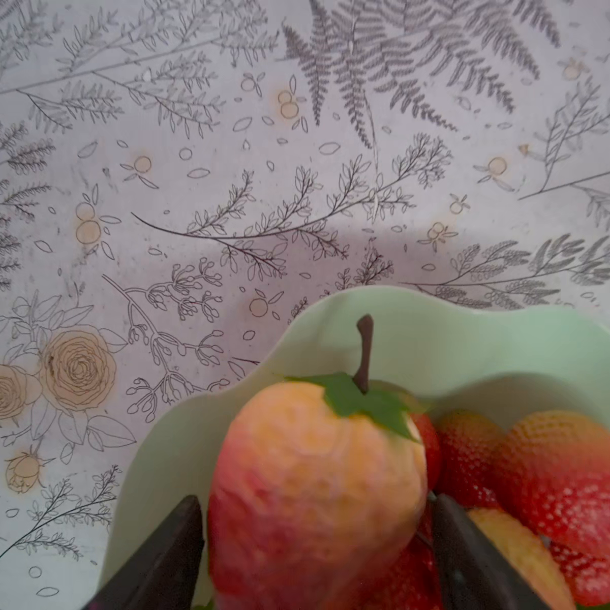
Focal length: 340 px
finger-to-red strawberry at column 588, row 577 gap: 7.2 centimetres
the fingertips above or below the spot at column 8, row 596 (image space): above
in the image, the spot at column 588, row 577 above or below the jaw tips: below
